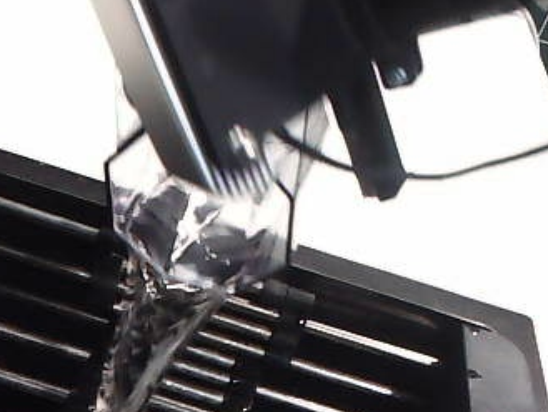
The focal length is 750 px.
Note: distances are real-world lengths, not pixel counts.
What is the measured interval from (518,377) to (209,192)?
0.27 meters

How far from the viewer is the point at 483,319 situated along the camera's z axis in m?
0.44

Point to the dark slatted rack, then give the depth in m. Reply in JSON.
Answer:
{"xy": [347, 386], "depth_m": 0.444}

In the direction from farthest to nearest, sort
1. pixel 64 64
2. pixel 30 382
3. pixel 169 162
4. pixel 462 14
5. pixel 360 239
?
pixel 64 64
pixel 360 239
pixel 30 382
pixel 462 14
pixel 169 162

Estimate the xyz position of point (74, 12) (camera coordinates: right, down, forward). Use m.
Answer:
(-0.172, -0.166, 0.658)

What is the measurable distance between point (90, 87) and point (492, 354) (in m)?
0.34

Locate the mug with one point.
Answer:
(197, 229)

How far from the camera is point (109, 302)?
0.45 meters

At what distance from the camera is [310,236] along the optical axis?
47.8cm

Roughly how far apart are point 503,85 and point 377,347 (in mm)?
431

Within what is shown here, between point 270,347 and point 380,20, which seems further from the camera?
point 270,347

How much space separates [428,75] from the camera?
2.448 ft

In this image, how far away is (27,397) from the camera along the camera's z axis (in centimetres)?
40.3

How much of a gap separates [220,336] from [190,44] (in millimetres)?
290

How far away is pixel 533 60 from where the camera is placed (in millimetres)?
861

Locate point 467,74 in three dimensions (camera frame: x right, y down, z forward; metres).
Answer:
(0.195, -0.133, 0.775)

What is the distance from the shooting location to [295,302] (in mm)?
425

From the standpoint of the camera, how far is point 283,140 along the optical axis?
0.21 metres

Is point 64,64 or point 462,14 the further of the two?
point 64,64
